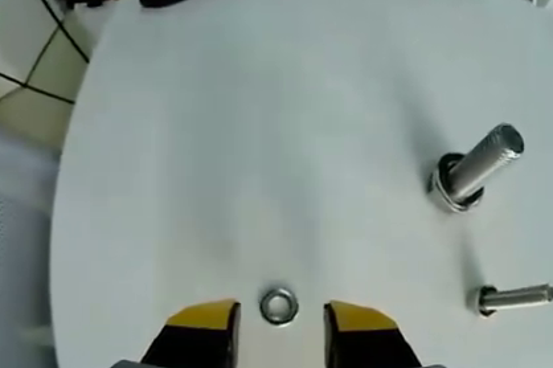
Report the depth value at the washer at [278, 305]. around 13.4 centimeters
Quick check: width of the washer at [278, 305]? around 1.9 centimeters
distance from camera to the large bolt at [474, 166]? around 11.2 centimeters
